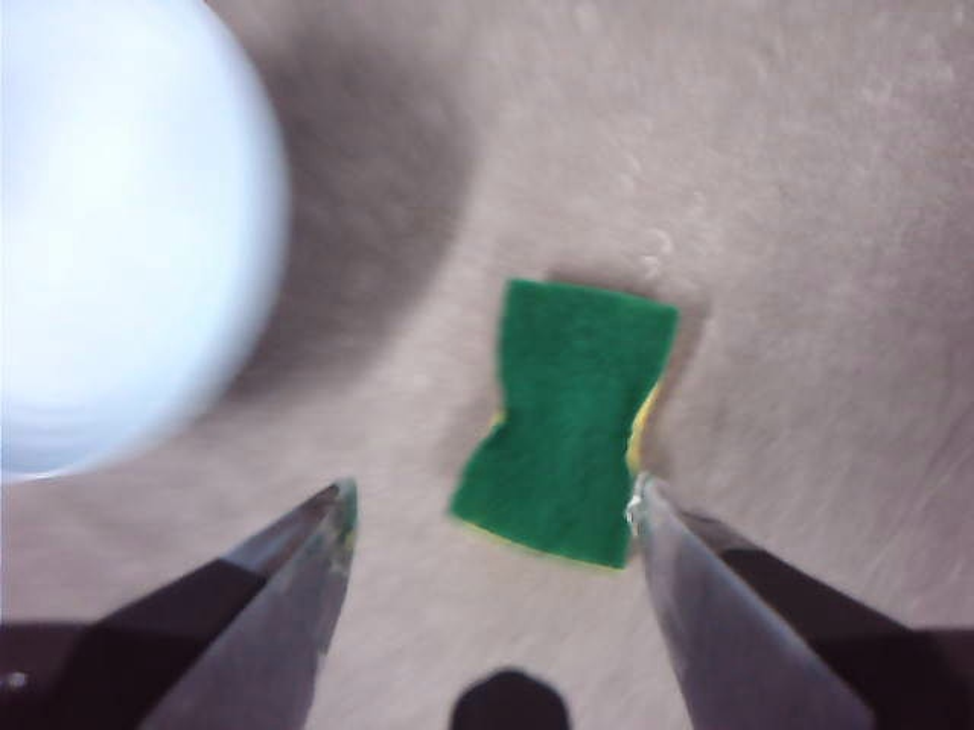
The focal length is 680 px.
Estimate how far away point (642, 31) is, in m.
0.321
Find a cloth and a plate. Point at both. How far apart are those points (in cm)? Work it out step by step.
Cloth: at (571, 422), depth ~ 24.7 cm
Plate: at (122, 230), depth ~ 33.1 cm
Offset in the image plane ~ 22.3 cm
Depth offset = 33.1 - 24.7 = 8.4 cm
Straight-line distance = sqrt(offset in the image plane**2 + depth offset**2) = sqrt(22.3**2 + 8.4**2) = 23.8 cm
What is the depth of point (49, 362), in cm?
32.7
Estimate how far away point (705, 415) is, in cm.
27.4
